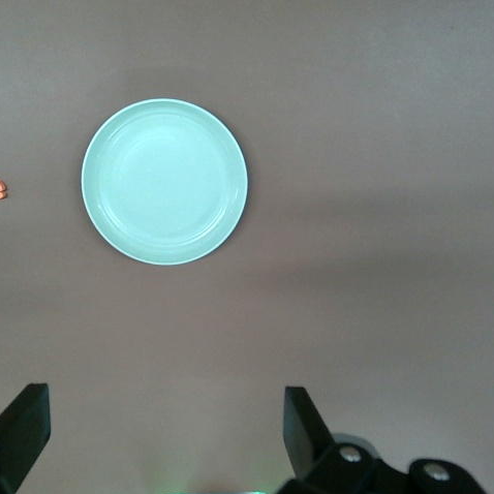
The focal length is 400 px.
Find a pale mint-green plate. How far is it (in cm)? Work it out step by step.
Position in the image: (165, 171)
Edges: (164, 99), (164, 264)
Apparent size = 264 - 99 = 165 px
Real size: about 19.8 cm
Distance from the camera = focal length * real size / apparent size = 400 * 19.8 / 165 = 48.0 cm
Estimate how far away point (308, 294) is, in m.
0.549
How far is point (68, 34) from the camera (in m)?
0.453
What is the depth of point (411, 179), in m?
0.504
